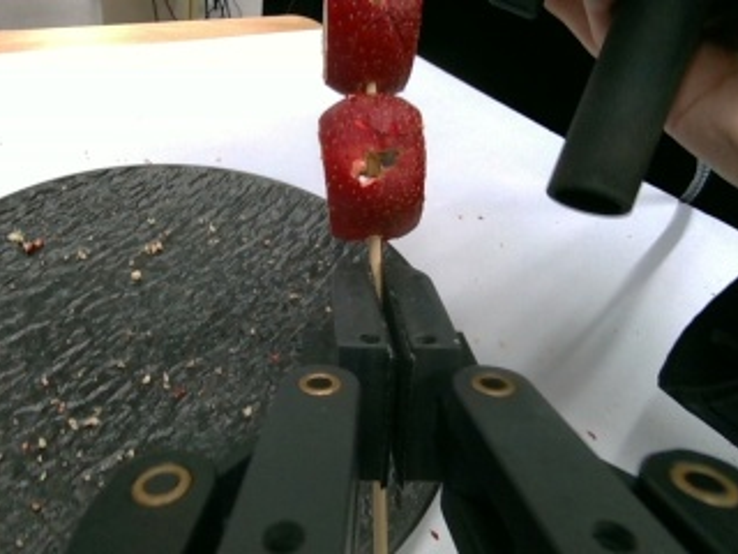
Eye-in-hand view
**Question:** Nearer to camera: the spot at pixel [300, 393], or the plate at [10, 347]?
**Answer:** The spot at pixel [300, 393]

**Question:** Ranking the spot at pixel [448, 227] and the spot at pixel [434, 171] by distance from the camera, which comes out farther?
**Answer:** The spot at pixel [434, 171]

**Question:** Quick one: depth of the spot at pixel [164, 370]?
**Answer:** Approx. 7 inches

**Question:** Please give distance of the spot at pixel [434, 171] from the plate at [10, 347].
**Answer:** Approx. 11 inches

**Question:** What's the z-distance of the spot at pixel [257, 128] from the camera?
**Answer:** Approx. 14 inches

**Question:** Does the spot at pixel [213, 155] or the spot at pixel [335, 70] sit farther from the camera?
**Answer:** The spot at pixel [213, 155]

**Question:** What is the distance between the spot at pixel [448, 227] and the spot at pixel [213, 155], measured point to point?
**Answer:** Approx. 6 inches

